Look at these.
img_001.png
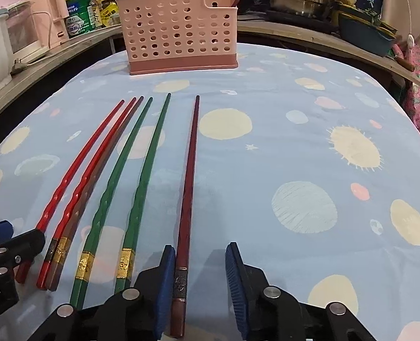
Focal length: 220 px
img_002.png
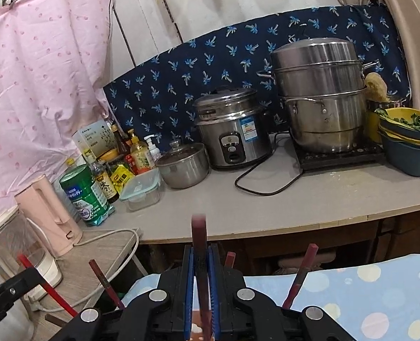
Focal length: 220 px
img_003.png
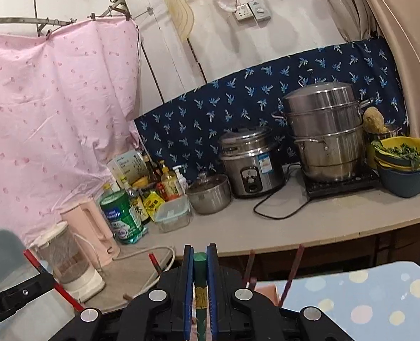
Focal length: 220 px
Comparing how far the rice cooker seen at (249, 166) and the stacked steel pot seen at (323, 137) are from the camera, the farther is the rice cooker.
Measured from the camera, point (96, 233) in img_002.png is 23.8 inches away.
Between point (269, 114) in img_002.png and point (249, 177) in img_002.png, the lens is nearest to point (249, 177) in img_002.png.
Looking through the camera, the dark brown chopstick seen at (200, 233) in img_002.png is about 4.1 inches away.
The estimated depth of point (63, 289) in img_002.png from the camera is 15.5 inches.
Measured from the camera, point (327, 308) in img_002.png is 10.5 inches away.
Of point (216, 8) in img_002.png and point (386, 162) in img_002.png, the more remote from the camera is point (216, 8) in img_002.png.
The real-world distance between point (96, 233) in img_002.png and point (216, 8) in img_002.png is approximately 42.4 inches.
